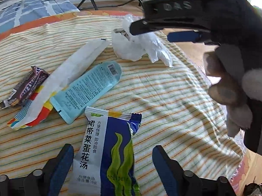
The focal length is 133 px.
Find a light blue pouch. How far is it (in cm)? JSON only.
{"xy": [87, 90], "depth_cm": 15.6}
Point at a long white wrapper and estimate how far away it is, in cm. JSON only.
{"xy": [68, 75], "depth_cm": 16.0}
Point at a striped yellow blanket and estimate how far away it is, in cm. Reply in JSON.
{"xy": [164, 109], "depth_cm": 17.6}
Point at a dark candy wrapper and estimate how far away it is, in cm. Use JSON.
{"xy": [26, 89], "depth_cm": 14.3}
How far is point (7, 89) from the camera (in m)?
0.151
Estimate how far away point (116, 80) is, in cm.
17.8
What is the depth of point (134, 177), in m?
0.112
